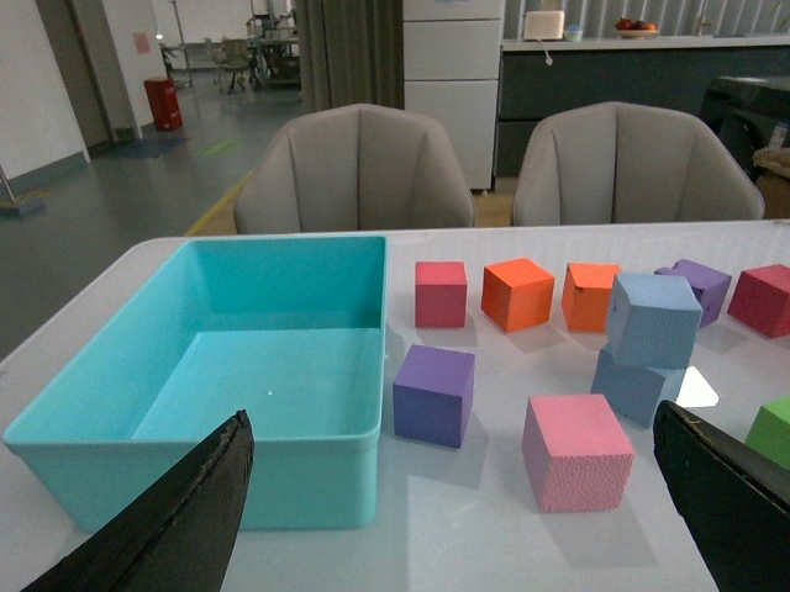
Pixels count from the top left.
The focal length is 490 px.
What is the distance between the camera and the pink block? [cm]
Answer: approximately 33.4 cm
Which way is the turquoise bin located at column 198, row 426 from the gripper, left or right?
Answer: left
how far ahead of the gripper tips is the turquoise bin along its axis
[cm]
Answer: approximately 25.6 cm
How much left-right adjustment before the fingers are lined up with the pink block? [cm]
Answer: right: 11.6 cm
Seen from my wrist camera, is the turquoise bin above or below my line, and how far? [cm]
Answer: down: 25.3 cm
